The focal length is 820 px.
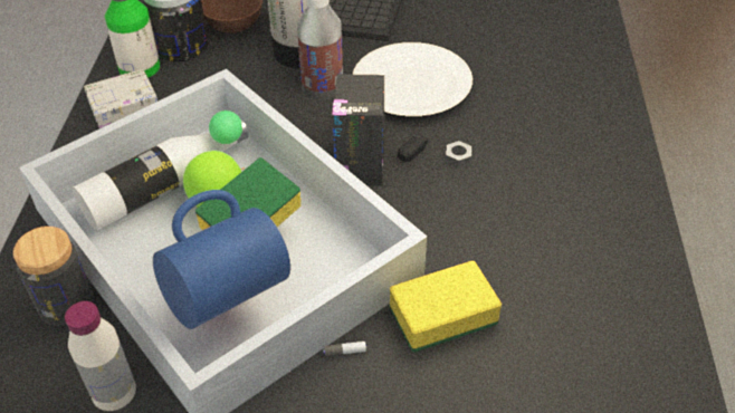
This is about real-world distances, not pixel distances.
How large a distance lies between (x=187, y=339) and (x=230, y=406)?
0.103 meters

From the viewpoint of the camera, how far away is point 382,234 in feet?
3.126

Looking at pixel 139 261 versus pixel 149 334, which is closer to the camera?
pixel 149 334

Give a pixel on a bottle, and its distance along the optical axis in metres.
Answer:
(131, 32), 1.164 metres

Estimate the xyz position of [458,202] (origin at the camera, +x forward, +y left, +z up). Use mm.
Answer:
(1040, -114, 5)

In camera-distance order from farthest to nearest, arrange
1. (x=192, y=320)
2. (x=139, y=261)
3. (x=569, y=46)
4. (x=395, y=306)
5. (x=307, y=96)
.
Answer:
1. (x=569, y=46)
2. (x=307, y=96)
3. (x=139, y=261)
4. (x=395, y=306)
5. (x=192, y=320)

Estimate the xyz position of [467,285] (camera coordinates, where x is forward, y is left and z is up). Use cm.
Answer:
(90.2, -10.8, -8.5)

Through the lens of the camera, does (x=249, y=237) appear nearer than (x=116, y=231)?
Yes

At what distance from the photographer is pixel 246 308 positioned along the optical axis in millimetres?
923

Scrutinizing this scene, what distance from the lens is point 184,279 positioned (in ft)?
2.541

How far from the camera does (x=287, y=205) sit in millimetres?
941

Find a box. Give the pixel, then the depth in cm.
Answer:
(360, 125), 98.8 cm

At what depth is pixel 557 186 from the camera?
1058 millimetres

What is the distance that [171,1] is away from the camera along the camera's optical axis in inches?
46.25

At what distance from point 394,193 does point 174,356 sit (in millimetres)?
376

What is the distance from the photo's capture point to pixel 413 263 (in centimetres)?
91.6

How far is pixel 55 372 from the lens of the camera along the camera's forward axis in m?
0.869

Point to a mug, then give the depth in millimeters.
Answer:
(219,261), 795 millimeters

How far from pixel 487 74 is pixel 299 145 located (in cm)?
35.4

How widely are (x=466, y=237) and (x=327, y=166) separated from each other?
18.7cm

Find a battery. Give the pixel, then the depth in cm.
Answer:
(344, 348), 87.8 cm
